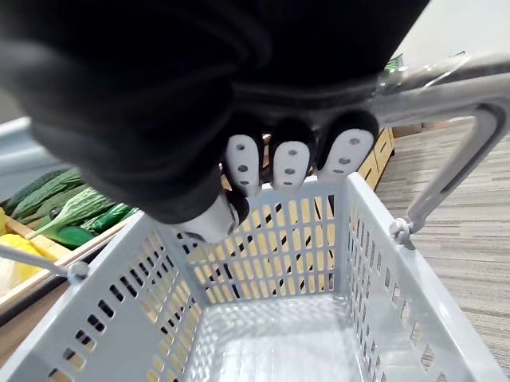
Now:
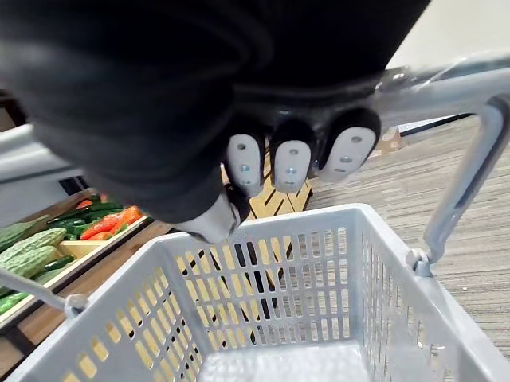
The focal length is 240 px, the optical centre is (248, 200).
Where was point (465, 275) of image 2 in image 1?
out of view
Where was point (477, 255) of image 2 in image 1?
out of view
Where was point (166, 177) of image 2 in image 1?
on the gripper
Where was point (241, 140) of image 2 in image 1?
on the gripper
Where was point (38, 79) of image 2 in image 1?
on the gripper
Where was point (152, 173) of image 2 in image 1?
on the gripper
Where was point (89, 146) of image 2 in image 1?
on the gripper
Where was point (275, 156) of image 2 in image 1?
on the gripper
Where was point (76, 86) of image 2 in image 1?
on the gripper
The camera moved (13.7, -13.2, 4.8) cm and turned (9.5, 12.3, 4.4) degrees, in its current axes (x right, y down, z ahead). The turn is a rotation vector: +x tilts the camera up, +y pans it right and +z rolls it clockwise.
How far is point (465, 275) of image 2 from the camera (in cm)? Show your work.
In image 1: out of view, so can't triangulate
Estimated depth ~ 88.7 cm
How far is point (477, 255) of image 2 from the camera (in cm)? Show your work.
In image 1: out of view, so can't triangulate
Estimated depth ~ 92.4 cm
